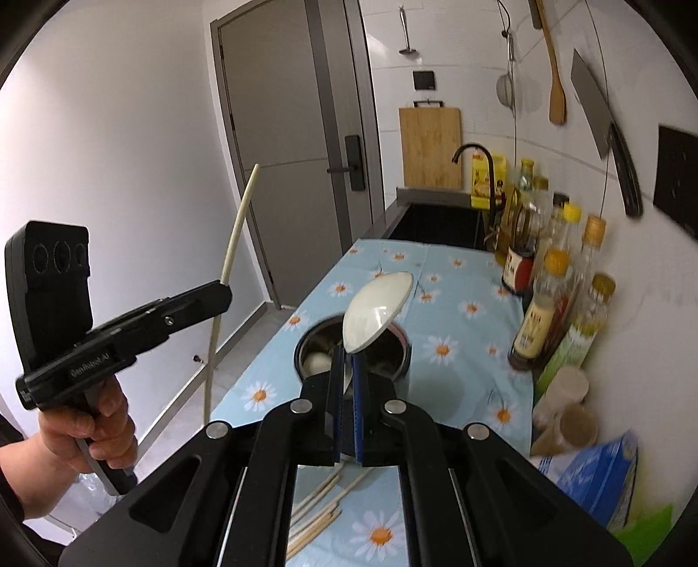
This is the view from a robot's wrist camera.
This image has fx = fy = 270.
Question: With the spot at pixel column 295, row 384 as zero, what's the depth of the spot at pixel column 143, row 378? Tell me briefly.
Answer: Just about 71.4 centimetres.

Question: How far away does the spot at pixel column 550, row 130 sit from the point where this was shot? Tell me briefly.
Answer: Maybe 40.4 centimetres.

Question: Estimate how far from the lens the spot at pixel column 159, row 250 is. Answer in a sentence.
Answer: The spot at pixel column 159, row 250 sits about 115.7 centimetres away.

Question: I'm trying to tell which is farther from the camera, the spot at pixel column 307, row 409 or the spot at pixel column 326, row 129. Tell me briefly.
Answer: Farther: the spot at pixel column 326, row 129

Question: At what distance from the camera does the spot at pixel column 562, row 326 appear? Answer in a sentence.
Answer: It's 28.2 centimetres away.

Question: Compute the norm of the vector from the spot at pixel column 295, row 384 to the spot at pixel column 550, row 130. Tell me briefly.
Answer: Roughly 76.3 centimetres in a straight line.

